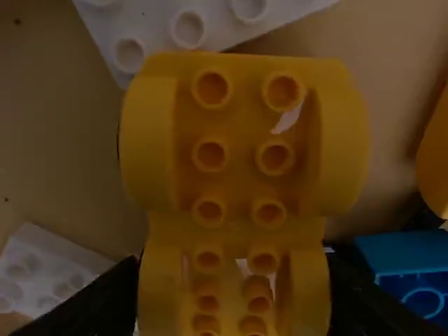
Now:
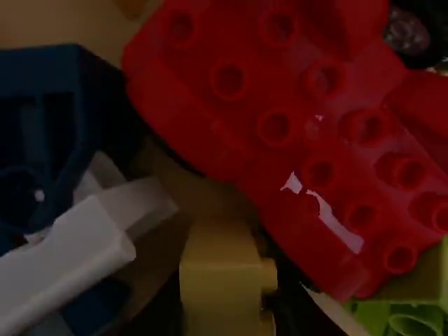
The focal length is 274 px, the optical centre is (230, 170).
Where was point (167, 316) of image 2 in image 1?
on the gripper
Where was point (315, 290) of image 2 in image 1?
on the gripper
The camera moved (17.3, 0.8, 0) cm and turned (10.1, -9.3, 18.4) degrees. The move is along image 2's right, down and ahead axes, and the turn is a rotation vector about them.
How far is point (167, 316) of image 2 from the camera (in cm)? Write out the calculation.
Same point in image 1: it moves with the camera, so can't triangulate
Depth ≈ 6.5 cm
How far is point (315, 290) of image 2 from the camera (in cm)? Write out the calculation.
Same point in image 1: it moves with the camera, so can't triangulate
Depth ≈ 7.9 cm
